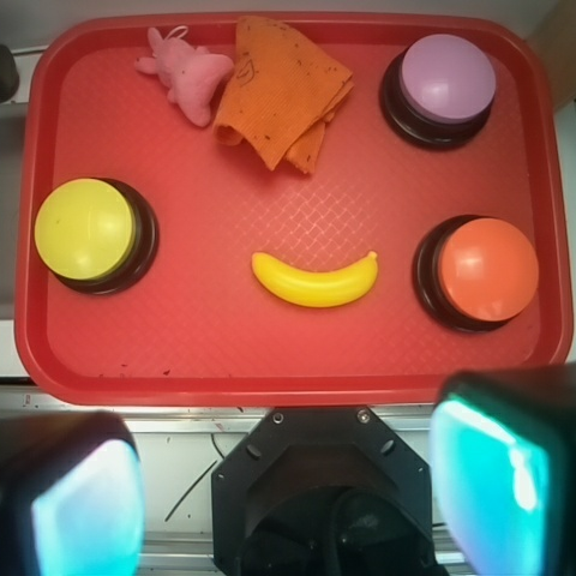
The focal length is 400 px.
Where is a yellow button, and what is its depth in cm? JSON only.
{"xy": [88, 232], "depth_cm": 26.2}
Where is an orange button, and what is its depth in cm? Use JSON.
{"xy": [487, 270], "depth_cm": 25.8}
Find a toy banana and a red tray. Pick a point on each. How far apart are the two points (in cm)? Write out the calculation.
Toy banana: at (318, 280), depth ≈ 27.4 cm
Red tray: at (285, 377), depth ≈ 28.9 cm
Offset across the image ≈ 7.4 cm
Depth offset = 28.9 - 27.4 = 1.5 cm
Straight-line distance = √(offset across the image² + depth offset²) = √(7.4² + 1.5²) = 7.6 cm
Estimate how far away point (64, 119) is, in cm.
30.6
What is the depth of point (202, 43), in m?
0.313
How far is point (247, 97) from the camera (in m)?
0.266
